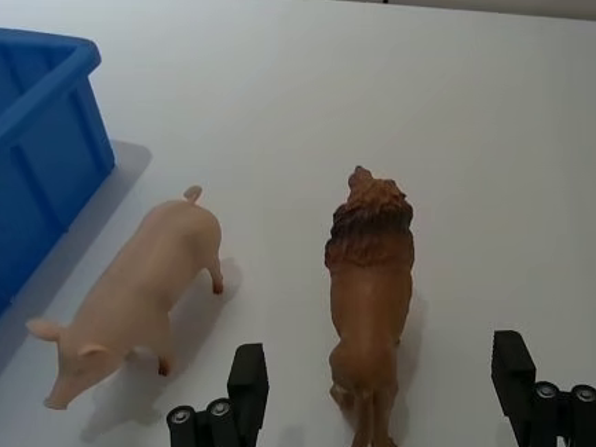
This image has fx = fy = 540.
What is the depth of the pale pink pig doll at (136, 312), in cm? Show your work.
Physical span ≈ 8.4 cm
Opposite edges: (51, 390), (221, 235)
Apparent span = √((221 − 51)² + (390 − 235)²) = 230 px
Distance from the camera = focal length × physical span / apparent span = 540 × 8.4 / 230 = 19.7 cm
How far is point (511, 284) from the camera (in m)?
0.26
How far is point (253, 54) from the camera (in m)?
0.42
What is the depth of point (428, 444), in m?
0.20
